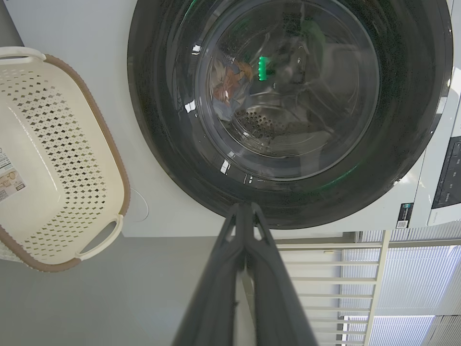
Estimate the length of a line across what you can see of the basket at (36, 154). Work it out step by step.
Real span ≈ 28.7 cm
Endpoints: (36, 50), (36, 268)
Apparent span = 268 - 50 = 218 px
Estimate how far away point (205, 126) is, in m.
0.423
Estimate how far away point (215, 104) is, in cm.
44.0
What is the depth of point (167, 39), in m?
0.333
